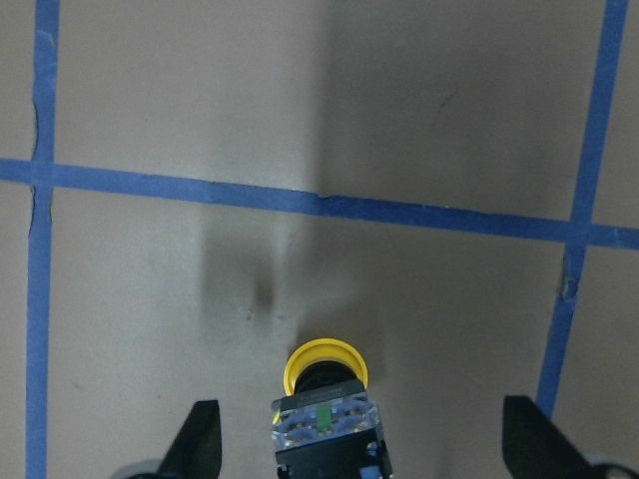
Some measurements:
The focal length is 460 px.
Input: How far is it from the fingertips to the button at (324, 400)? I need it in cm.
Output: 1.4 cm
